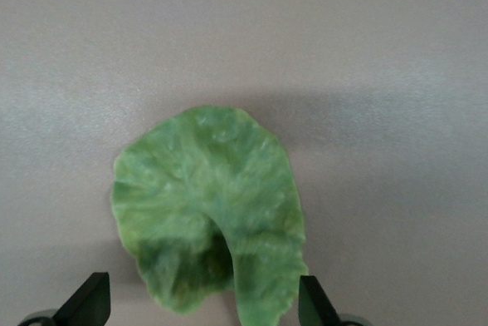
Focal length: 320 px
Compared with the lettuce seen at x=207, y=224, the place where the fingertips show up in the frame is lower.
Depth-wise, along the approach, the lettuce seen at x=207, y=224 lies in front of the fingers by 23 millimeters.
